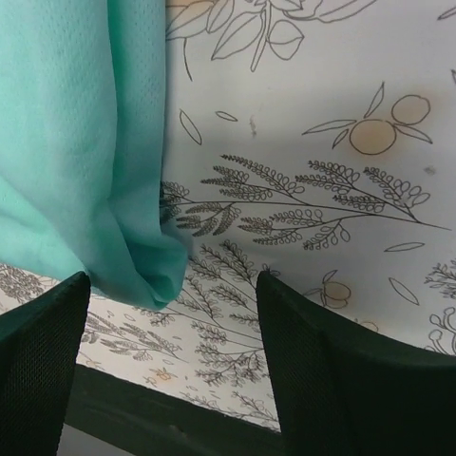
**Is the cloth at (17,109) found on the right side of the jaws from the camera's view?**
nope

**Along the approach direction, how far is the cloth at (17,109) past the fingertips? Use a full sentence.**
The remaining forward travel before the fingers are even with the cloth at (17,109) is 2.2 cm.

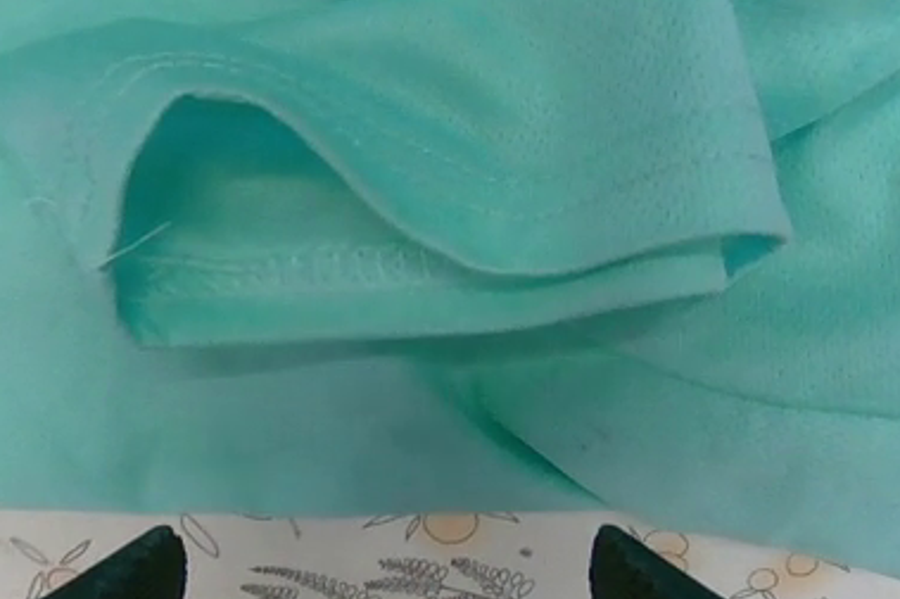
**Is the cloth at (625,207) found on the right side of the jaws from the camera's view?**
yep

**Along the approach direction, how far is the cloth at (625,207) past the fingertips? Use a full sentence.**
The remaining forward travel before the fingers are even with the cloth at (625,207) is 2.2 cm.

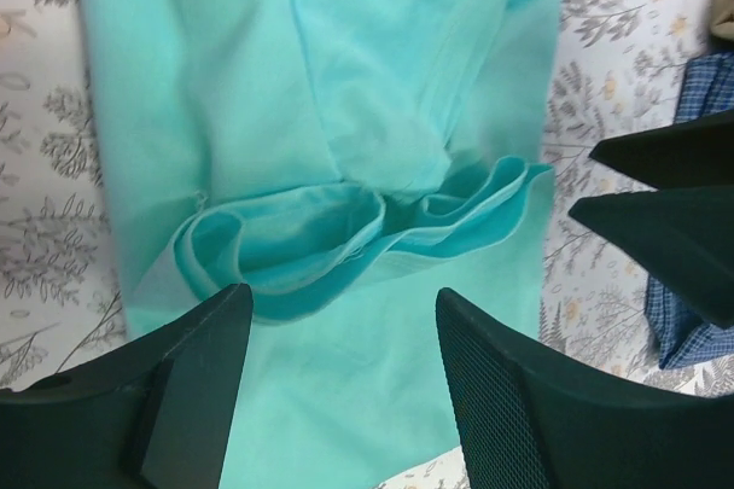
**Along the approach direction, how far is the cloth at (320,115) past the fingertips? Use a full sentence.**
The remaining forward travel before the fingers are even with the cloth at (320,115) is 8.3 cm.

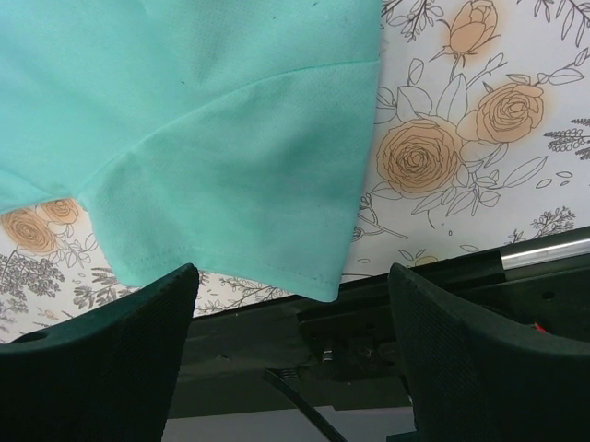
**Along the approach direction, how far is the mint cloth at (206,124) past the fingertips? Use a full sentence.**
The remaining forward travel before the fingers are even with the mint cloth at (206,124) is 7.4 cm.

